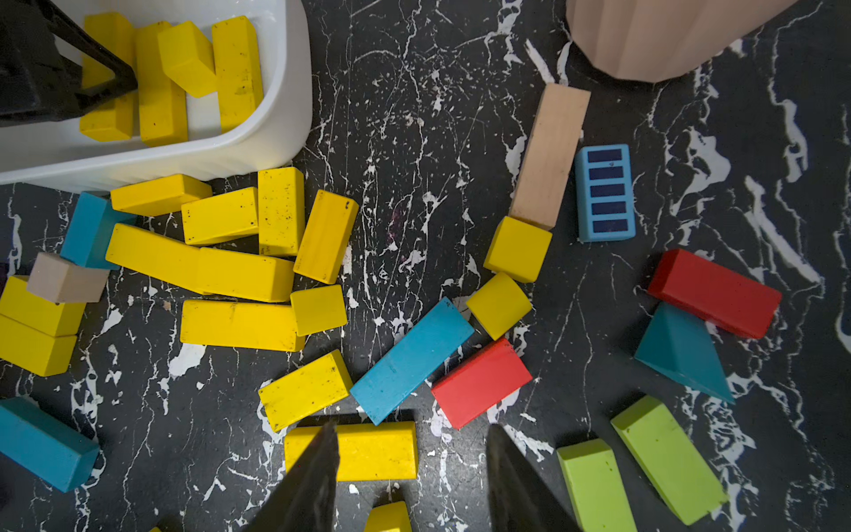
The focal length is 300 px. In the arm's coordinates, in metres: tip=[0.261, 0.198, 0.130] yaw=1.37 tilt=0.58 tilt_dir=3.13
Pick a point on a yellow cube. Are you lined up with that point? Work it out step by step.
Yellow cube: pixel (521, 242)
Where the gripper would land: (434, 370)
Error right in the image ≈ 0.055 m
Error up in the image ≈ 0.075 m
Image right, in the arm's axes = (cos(yaw), sin(yaw)) = (cos(1.37), sin(1.37)) = (0.199, 0.980)
Image up, in the arm's axes = (-sin(yaw), cos(yaw)) = (-0.980, 0.199)
Move = error right × image right + error up × image up = 0.055 × (0.199, 0.980) + 0.075 × (-0.980, 0.199) = (-0.063, 0.069) m
New position = tip + move = (0.261, 0.198) + (-0.063, 0.069) = (0.198, 0.267) m
Length of the move = √((-0.063)² + 0.069²) = 0.093 m
Lined up (within 0.02 m)? 0.093 ≥ 0.02, so no
